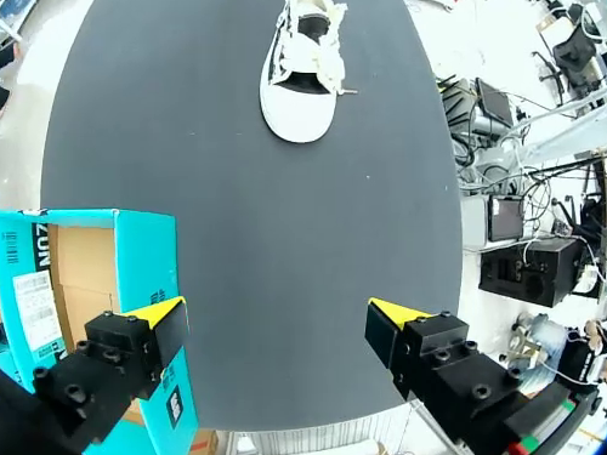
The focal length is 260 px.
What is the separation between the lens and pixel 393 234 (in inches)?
13.46

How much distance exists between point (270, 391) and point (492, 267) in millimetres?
1399

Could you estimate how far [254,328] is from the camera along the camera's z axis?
1.042 ft

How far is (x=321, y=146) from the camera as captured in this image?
1.069ft

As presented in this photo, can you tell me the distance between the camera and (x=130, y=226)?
18.1 cm

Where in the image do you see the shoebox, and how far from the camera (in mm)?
(80, 328), 272 mm

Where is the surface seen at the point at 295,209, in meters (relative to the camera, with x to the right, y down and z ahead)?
(-0.010, -0.023, 0.323)

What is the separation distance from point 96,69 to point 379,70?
1.592 feet

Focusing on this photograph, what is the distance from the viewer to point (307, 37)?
0.780 feet

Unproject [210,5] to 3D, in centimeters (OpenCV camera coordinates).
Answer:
(-15.0, -38.3, 29.6)

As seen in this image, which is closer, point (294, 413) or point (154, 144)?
point (154, 144)

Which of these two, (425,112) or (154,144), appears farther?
(425,112)

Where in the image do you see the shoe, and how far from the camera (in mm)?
(302, 80), 265 mm

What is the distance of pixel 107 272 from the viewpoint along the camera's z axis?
282 millimetres

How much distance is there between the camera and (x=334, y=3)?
1.068 ft

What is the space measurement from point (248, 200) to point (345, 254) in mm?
142

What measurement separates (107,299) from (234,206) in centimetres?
23.9

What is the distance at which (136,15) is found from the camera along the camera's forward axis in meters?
0.28

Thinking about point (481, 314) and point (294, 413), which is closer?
point (294, 413)
